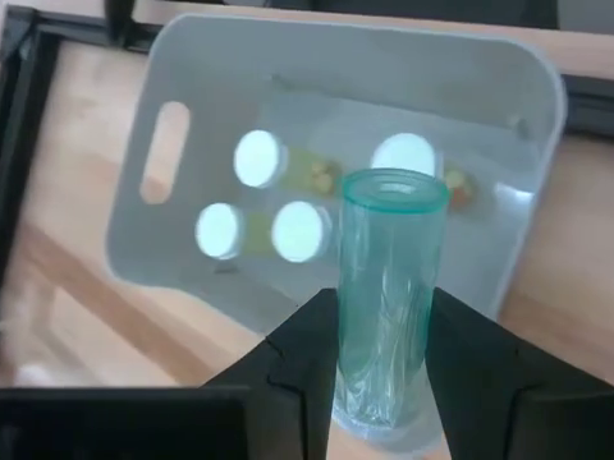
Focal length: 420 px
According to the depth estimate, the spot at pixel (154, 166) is 35 centimeters from the camera.
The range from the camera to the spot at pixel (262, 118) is 28 centimeters.
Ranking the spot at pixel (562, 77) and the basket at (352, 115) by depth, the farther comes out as the basket at (352, 115).
